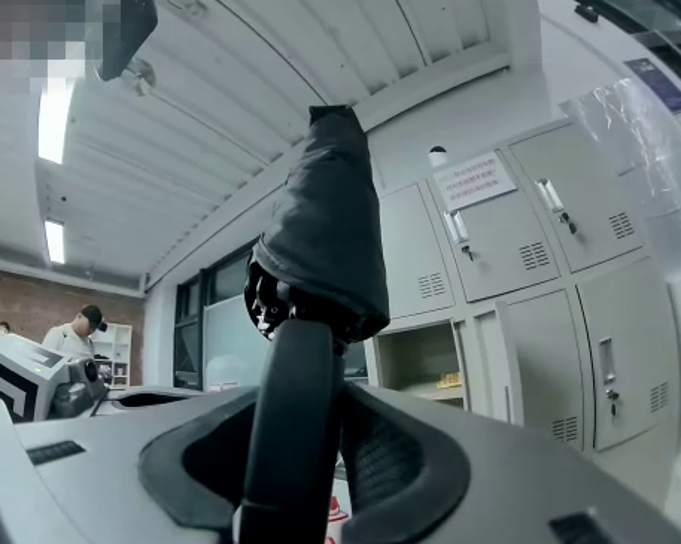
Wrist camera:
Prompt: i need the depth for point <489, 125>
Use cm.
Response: 106.1 cm

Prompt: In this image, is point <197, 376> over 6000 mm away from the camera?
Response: No

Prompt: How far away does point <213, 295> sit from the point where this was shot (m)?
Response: 2.792 m

